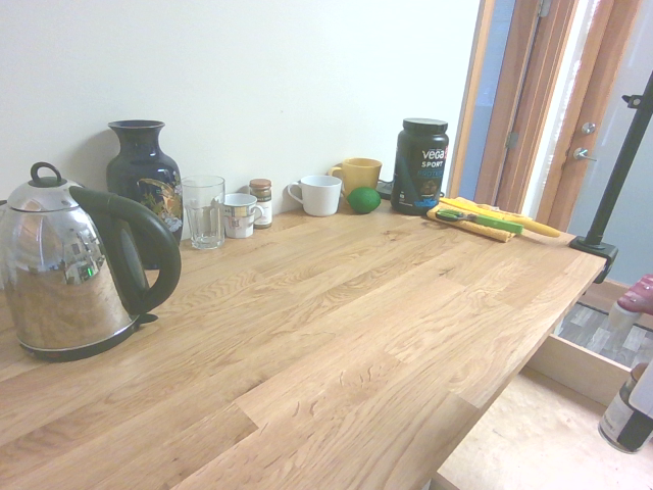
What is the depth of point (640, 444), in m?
0.453
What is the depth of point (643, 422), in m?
0.440
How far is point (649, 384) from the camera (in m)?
0.369
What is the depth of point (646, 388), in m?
0.371
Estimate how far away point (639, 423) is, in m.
0.444
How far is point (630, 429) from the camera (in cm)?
45.6
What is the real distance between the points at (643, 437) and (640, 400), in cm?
11.4
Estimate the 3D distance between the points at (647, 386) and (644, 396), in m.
0.011
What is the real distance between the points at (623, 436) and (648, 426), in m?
0.038
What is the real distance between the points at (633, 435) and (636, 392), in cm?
12.3
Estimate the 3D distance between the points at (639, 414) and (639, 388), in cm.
9.7
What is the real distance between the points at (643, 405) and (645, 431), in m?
0.102
